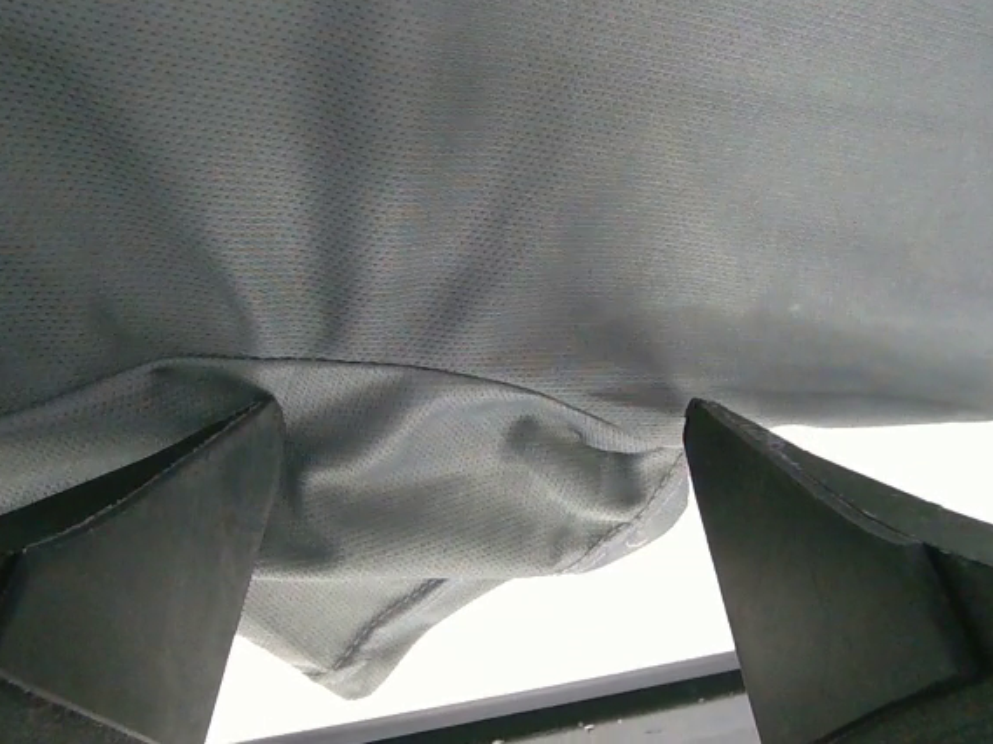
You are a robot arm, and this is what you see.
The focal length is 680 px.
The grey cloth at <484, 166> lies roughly 53 mm from the fingertips.
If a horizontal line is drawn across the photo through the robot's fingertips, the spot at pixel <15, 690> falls below it.
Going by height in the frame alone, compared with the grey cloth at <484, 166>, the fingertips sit lower.
